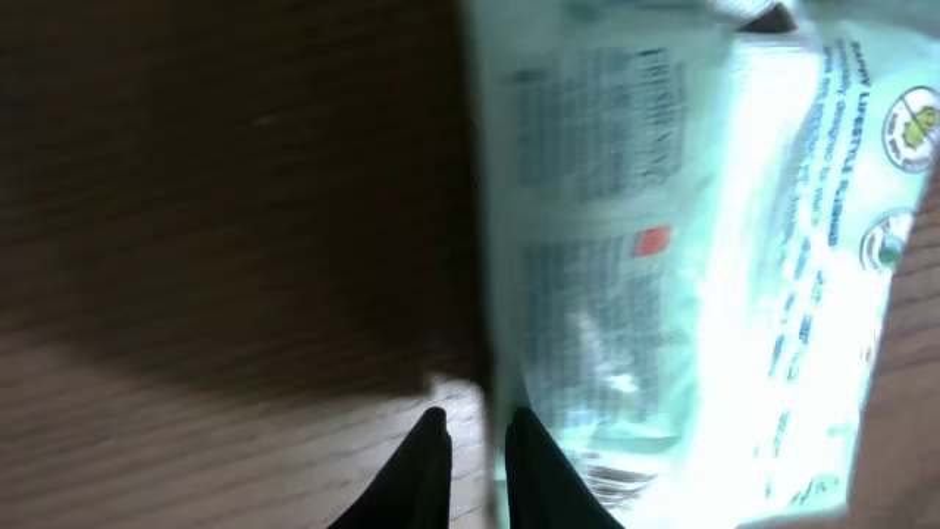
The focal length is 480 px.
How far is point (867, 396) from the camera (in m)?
0.128
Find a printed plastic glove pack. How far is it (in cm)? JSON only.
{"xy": [707, 153], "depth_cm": 8.8}
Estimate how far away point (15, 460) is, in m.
0.096
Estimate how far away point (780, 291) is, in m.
0.103
